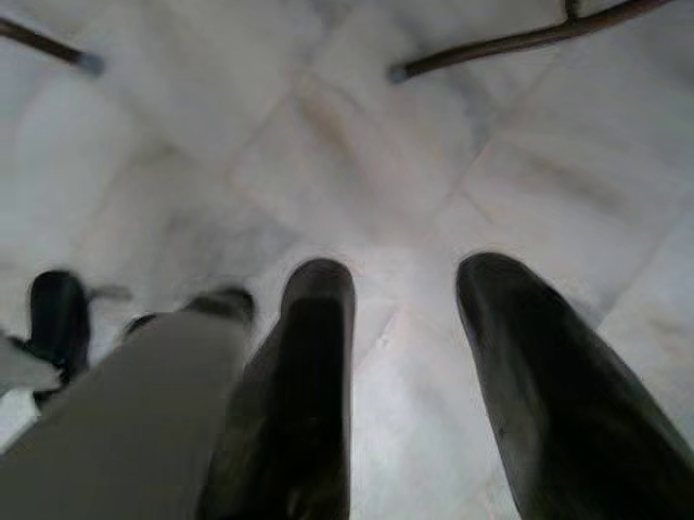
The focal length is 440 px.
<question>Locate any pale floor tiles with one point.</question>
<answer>[358, 161]</answer>
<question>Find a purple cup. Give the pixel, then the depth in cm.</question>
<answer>No purple cup in this image.</answer>
